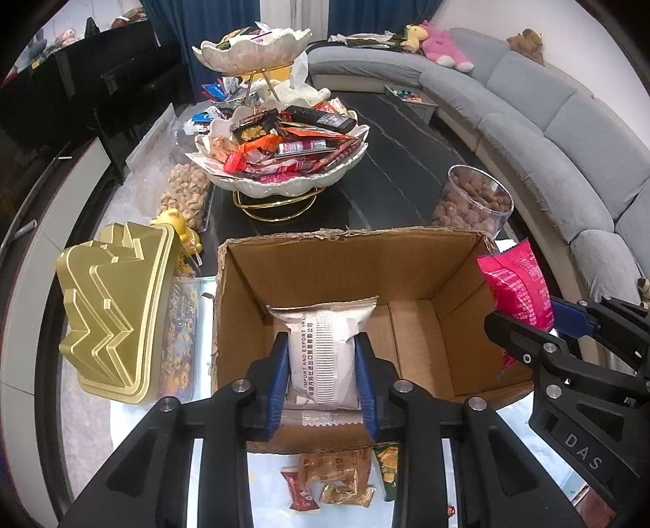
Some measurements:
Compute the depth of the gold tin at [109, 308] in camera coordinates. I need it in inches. About 6.5 in from the camera.
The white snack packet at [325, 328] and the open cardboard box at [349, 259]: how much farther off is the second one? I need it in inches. 4.4 in farther.
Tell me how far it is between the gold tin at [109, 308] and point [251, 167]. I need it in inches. Just about 10.0 in.
